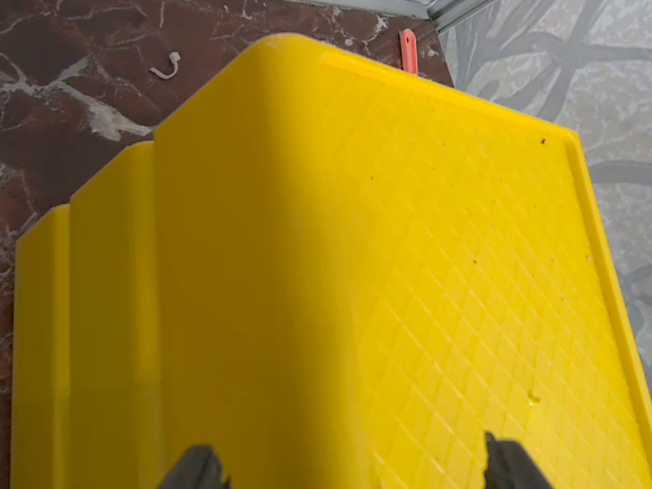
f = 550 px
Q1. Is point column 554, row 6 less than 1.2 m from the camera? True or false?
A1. True

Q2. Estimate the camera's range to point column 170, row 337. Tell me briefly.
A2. Looks like 0.167 m.

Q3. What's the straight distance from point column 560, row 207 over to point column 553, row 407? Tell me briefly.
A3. Looks like 0.081 m.

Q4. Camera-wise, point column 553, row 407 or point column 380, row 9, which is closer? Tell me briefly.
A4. Point column 553, row 407 is closest.

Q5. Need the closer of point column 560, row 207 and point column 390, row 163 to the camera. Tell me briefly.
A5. It's point column 390, row 163.

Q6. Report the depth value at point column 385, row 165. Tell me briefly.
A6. Approximately 0.151 m.

